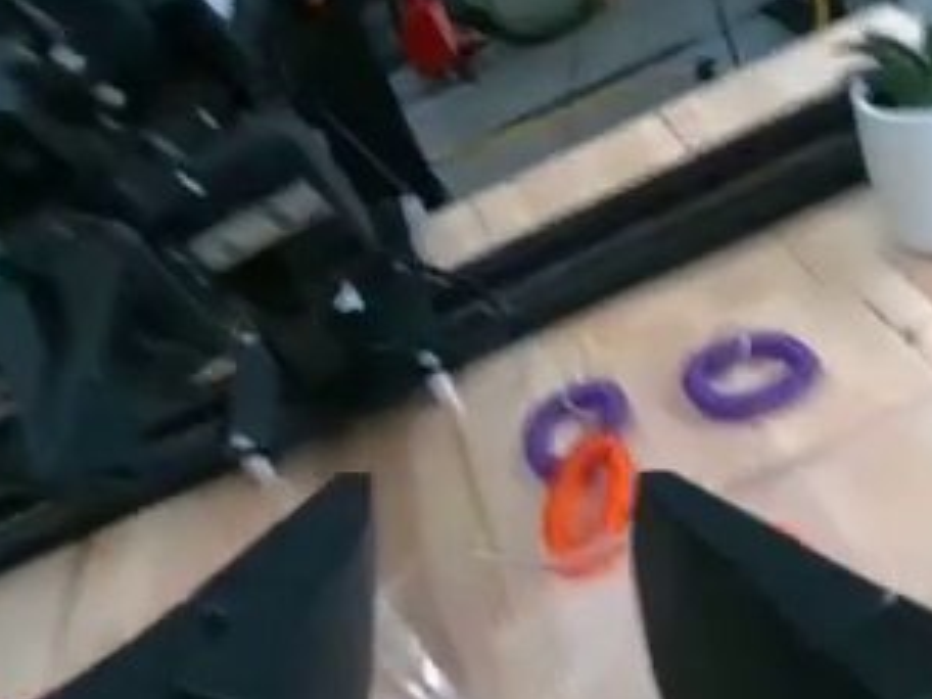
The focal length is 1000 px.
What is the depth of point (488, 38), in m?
3.368
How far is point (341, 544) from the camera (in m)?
0.085
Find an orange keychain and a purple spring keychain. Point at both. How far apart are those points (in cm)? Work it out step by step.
Orange keychain: at (580, 547), depth ≈ 39.8 cm
Purple spring keychain: at (771, 347), depth ≈ 44.3 cm
Difference across the image ≈ 12.1 cm
Depth difference = 44.3 - 39.8 = 4.5 cm
Total distance = sqrt(difference across the image^2 + depth difference^2) = sqrt(12.1^2 + 4.5^2) = 12.9 cm
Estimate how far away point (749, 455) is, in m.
0.404
